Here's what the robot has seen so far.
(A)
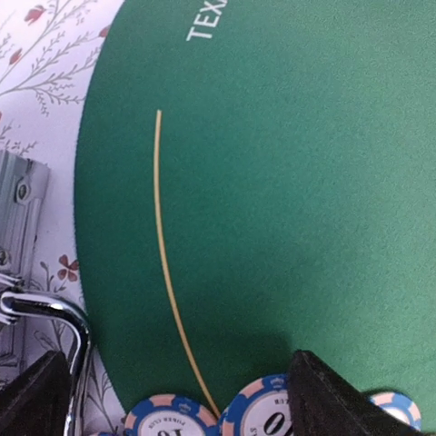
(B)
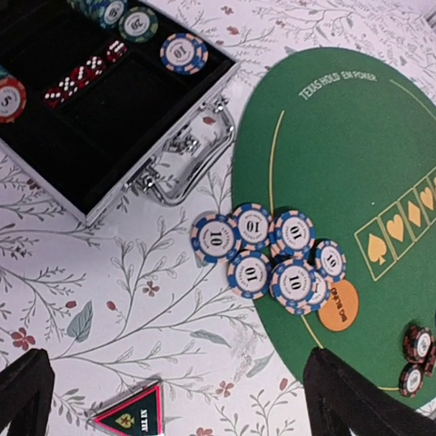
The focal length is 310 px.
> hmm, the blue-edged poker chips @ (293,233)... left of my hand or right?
Right.
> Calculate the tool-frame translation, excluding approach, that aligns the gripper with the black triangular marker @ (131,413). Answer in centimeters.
3.6 cm left and 13.6 cm down, roughly.
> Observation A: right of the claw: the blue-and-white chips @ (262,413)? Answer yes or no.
Yes.
